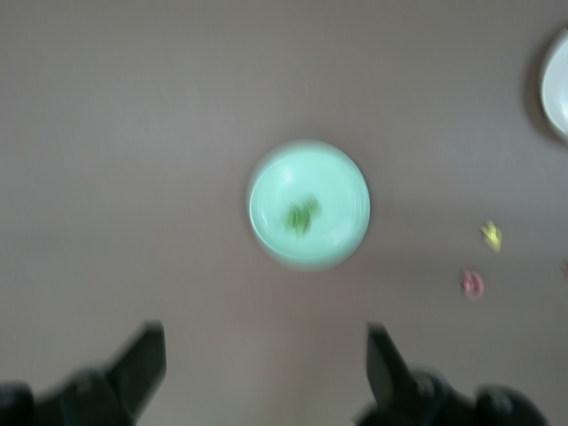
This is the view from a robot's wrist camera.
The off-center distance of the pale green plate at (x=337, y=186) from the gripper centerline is 9.5 centimetres right.
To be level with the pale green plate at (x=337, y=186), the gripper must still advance 43.1 centimetres.
